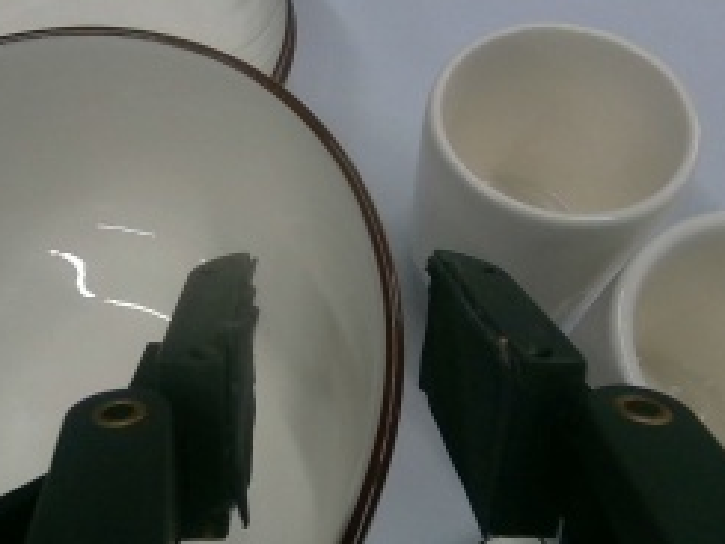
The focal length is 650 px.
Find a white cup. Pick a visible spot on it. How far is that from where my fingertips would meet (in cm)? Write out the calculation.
Where the fingertips would meet: pixel (332, 297), depth ≈ 11.2 cm
White cup: pixel (560, 132), depth ≈ 18.8 cm
Forward = object depth - fingertip depth = 18.8 - 11.2 = 7.6 cm
Right of the fingertips ≈ 7.2 cm
Down from the fingertips ≈ -4.4 cm
Total distance = √(forward² + right² + down²) = √(7.6² + 7.2² + (-4.4)²) = 11.4 cm
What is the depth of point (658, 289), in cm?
14.5
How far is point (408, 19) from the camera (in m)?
0.266
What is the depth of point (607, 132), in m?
0.176
